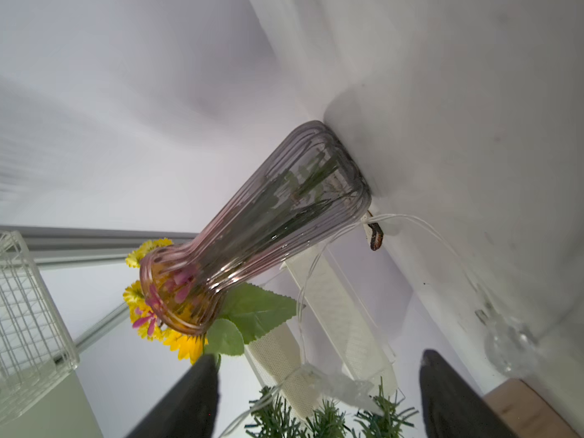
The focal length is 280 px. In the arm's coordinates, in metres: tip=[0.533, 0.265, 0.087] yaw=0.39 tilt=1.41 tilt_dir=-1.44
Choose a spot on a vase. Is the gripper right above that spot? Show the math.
Vase: at (306, 193)
Spot straight below the gripper: (493, 257)
Offset right in the image ≈ -0.038 m
Offset up in the image ≈ -0.160 m, after correcting for the viewing angle (in raw pixels, the point is above the landing spot)
Image right, in the arm's axes = (cos(yaw), sin(yaw)) = (cos(0.39), sin(0.39)) = (0.925, 0.380)
Image up, in the arm's axes = (-sin(yaw), cos(yaw)) = (-0.380, 0.925)
Move = offset right × image right + offset up × image up = -0.038 × (0.925, 0.380) + (-0.160) × (-0.380, 0.925) = (0.026, -0.162) m
Target = tip + move = (0.533, 0.265) + (0.026, -0.162) = (0.559, 0.103) m
Distance to move = √(0.026² + (-0.162)²) = 0.164 m
Lined up (within 0.02 m)? 0.164 ≥ 0.02, so no
